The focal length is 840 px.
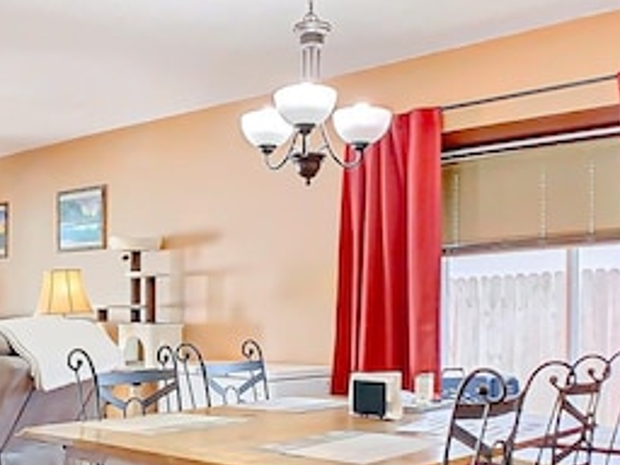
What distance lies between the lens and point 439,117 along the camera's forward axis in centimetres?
448

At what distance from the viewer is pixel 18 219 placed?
6.74m

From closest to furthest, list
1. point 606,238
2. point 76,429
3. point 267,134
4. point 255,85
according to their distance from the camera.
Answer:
point 76,429 < point 267,134 < point 606,238 < point 255,85

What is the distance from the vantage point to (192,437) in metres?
2.31

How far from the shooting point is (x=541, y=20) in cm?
421

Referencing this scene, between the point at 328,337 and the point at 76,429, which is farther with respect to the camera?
the point at 328,337

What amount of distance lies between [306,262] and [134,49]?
1.56m

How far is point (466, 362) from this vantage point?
465 centimetres

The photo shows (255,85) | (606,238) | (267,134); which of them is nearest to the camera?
(267,134)

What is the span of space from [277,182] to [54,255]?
7.45ft

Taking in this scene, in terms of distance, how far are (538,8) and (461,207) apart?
1.04 m

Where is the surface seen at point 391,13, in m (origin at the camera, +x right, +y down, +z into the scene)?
(0.33, -0.96, 4.01)

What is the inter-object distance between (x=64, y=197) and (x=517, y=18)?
363 centimetres

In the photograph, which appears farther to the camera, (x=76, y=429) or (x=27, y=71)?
(x=27, y=71)

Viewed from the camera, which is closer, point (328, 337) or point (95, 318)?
point (328, 337)

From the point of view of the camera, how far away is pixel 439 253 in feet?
14.5

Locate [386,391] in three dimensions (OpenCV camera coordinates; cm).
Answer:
(25, 55, 293)

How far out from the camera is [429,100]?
4618 mm

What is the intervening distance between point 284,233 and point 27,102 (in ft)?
6.11

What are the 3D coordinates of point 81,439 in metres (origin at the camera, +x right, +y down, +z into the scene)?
(-0.63, 0.57, 2.20)

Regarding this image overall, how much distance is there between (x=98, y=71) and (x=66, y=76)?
0.22 metres

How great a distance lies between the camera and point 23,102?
527 cm

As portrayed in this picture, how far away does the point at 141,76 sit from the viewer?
15.7 feet
